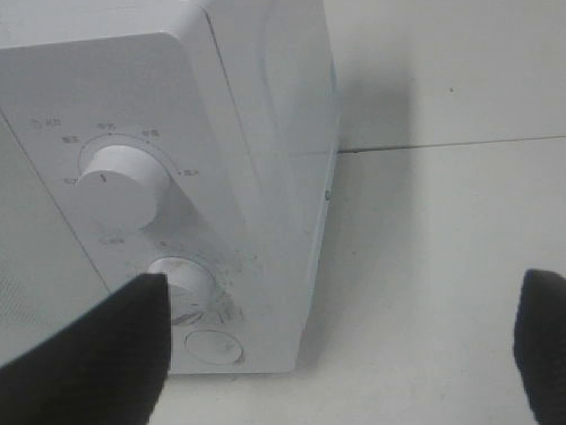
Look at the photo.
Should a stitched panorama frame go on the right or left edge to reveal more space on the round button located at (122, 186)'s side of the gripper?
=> left
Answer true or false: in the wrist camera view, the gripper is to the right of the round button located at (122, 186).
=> true
